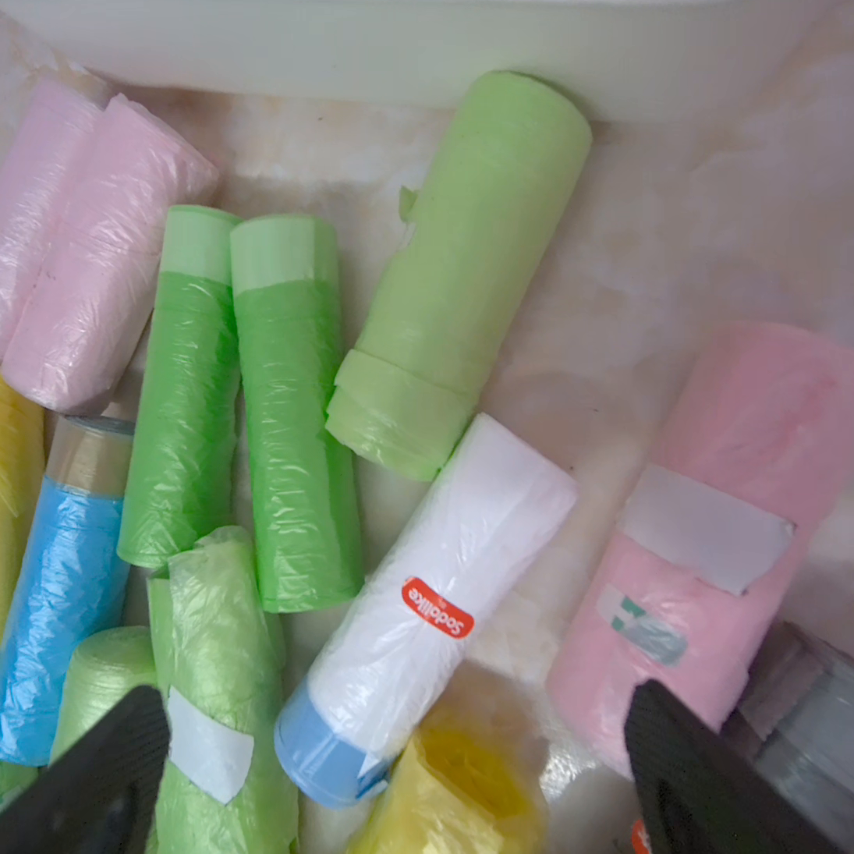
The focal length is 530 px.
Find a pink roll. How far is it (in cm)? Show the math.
Position in the image: (723, 514)
Opposite edges: (600, 756), (818, 336)
Size in pixels = sqrt((818 - 600)**2 + (756 - 336)**2) = 473 px
Real size ~ 12.9 cm
Distance from the camera = focal length * real size / size in pixels = 530 * 12.9 / 473 = 14.5 cm
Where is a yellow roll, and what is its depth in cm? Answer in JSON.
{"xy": [448, 806], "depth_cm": 17.6}
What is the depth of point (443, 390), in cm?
18.6
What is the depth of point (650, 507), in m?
0.166
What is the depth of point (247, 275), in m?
0.211
